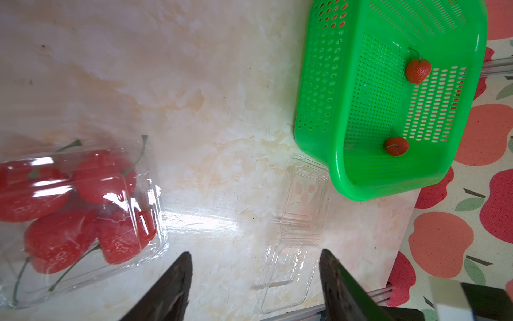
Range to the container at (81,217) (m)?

~0.129 m

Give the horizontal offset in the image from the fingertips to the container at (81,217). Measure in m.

Left: 0.124 m

